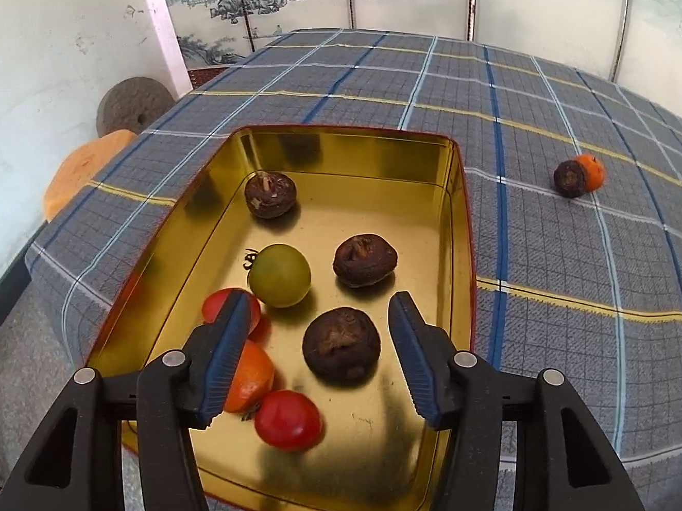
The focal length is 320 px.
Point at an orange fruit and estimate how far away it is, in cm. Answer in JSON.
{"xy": [252, 379], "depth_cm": 13.1}
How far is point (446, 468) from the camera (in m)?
0.044
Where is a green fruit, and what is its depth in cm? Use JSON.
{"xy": [279, 276], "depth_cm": 16.8}
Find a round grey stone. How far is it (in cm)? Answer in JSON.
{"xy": [131, 111], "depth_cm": 129.5}
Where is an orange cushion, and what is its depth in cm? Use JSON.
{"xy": [80, 170], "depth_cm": 66.8}
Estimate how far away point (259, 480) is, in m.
0.117
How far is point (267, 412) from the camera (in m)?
0.119
